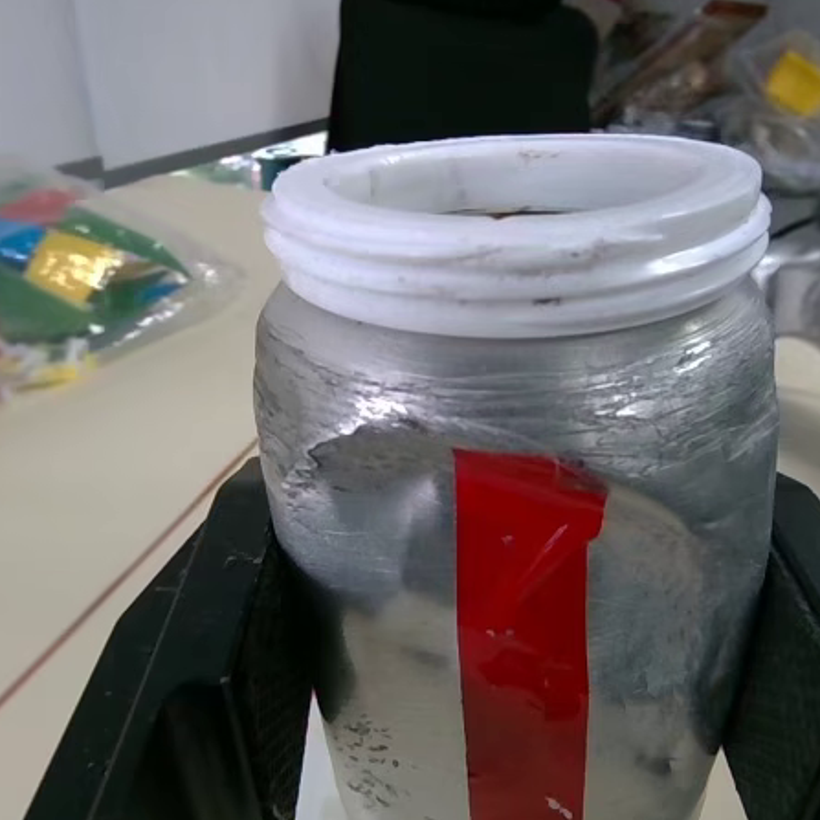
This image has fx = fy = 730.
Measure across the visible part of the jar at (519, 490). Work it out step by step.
Physical span ≈ 4.6 cm
Edges: (268, 490), (771, 490)
Span in pixels = 771 − 268 = 503 px
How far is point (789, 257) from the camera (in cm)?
37.2
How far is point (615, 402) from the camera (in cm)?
5.6
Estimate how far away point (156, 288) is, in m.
0.432
